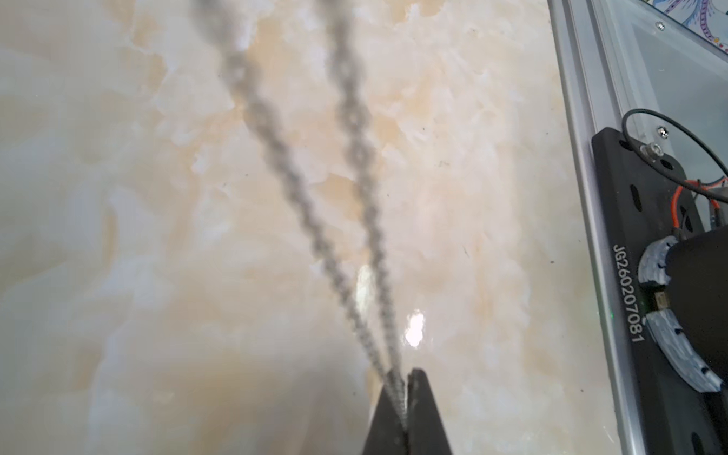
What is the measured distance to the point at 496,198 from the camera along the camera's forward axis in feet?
0.536

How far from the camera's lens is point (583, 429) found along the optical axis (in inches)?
5.35

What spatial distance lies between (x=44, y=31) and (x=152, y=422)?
0.121m

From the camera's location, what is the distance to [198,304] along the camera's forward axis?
0.114 m

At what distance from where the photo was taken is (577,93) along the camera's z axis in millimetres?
219

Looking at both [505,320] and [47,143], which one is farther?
[505,320]

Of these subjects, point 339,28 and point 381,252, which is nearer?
point 381,252

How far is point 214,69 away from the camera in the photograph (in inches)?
5.62

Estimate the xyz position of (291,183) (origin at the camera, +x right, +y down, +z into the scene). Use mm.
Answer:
(-25, -16, 136)

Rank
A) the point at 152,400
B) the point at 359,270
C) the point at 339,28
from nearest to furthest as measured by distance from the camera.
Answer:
1. the point at 152,400
2. the point at 359,270
3. the point at 339,28

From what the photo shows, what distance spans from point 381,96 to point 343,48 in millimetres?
29

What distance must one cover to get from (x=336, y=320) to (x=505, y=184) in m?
0.101

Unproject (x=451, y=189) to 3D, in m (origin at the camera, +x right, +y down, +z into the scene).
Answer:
(0.039, -0.016, 0.157)

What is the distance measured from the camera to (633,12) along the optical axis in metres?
0.294

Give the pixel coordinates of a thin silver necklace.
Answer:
(281, 152)

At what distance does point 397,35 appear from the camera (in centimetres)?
18.2

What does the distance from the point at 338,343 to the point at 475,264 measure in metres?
0.062

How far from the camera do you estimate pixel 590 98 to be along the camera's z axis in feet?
0.732
